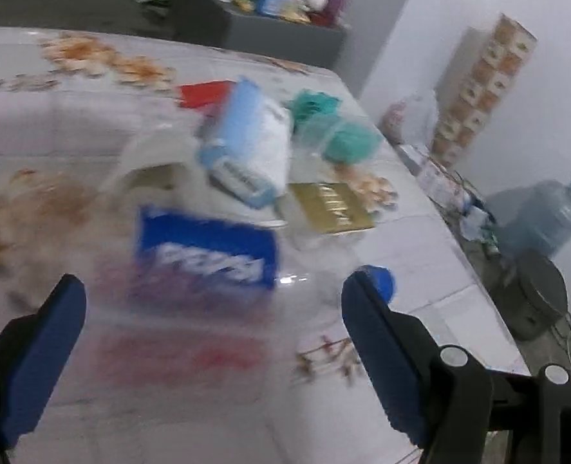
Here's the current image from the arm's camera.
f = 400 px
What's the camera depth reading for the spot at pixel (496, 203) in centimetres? 166.9
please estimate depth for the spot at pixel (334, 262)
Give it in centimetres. 33.1
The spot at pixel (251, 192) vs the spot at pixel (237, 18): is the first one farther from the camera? No.
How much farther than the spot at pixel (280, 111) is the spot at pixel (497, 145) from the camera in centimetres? 120.3
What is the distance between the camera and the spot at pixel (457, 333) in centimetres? 33.4
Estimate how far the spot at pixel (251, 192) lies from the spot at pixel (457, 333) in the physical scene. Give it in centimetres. 22.9
